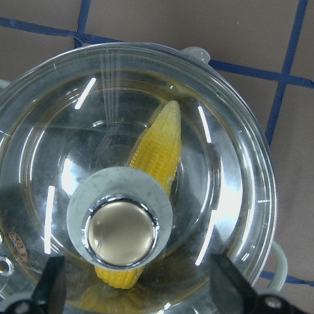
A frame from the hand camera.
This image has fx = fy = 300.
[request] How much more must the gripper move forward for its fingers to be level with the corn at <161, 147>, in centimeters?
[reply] 11.7
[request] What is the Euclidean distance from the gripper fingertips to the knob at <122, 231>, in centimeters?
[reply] 2.2
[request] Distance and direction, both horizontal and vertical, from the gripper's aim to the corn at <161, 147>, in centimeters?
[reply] right: 3.0, then up: 5.6
